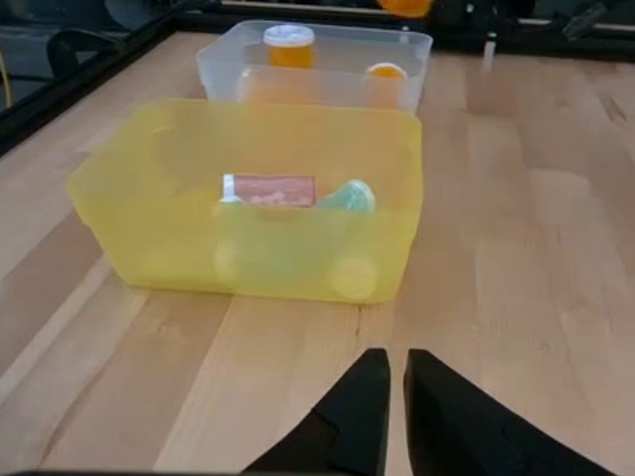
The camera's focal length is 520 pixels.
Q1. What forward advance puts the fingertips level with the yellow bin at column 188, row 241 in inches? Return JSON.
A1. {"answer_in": 6.8}

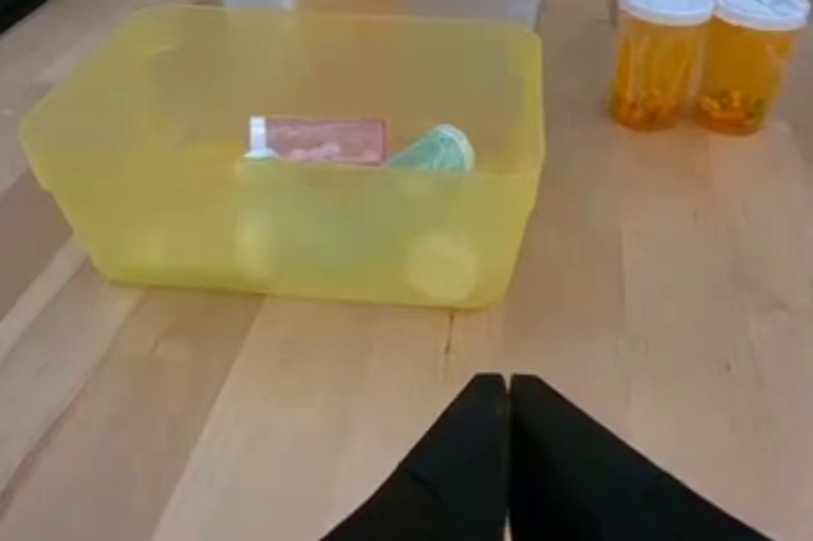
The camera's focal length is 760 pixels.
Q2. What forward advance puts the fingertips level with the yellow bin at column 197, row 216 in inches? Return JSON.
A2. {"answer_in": 6.8}

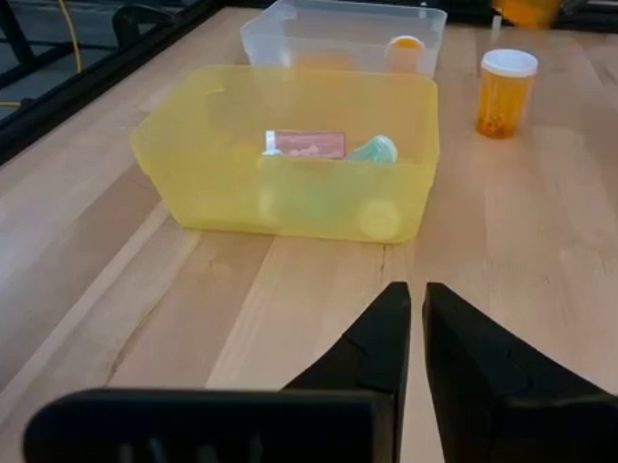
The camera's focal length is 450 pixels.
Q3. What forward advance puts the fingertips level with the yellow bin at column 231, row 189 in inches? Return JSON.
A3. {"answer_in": 6.8}

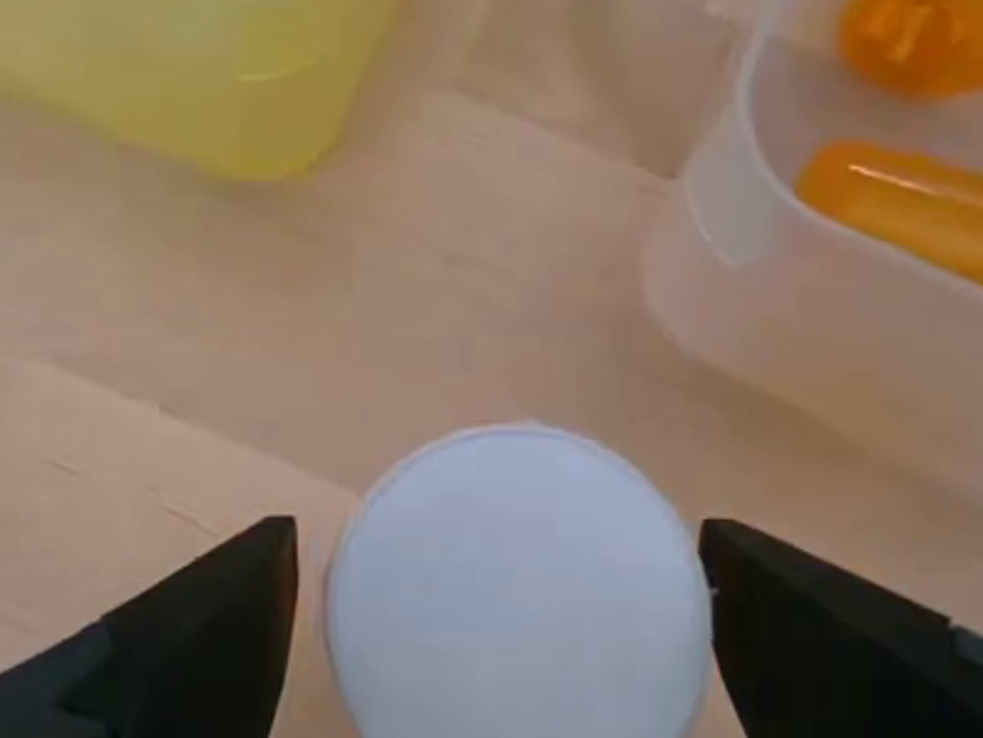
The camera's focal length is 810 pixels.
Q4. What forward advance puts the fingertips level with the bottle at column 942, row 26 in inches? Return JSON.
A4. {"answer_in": 4.1}

